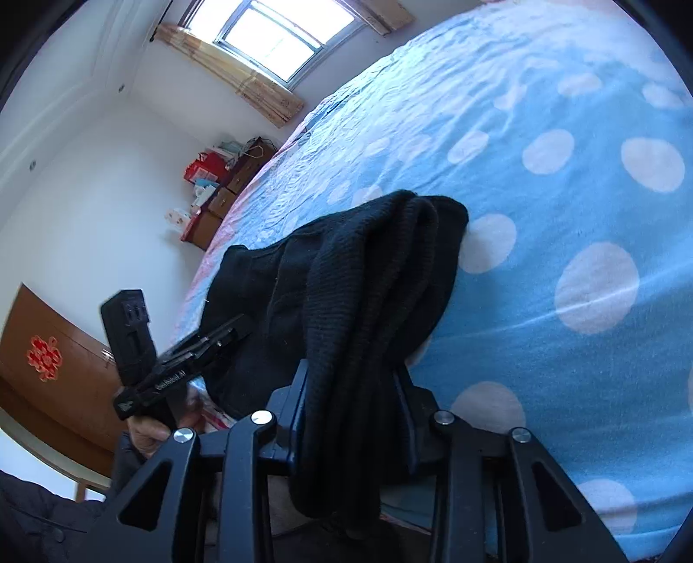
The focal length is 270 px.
- depth order pixel <272, 210> vs pixel <216, 183> - farther: pixel <216, 183>
- pixel <449, 96> distance from lens: 18.5 centimetres
- pixel <342, 166> depth estimate: 28.1 centimetres
- range to pixel <519, 366>: 7.0 centimetres
- pixel <427, 486> observed depth: 7.7 centimetres
- Euclidean distance pixel <519, 366> to pixel <342, 166>: 28.0 centimetres
- pixel <471, 310> depth: 9.4 centimetres
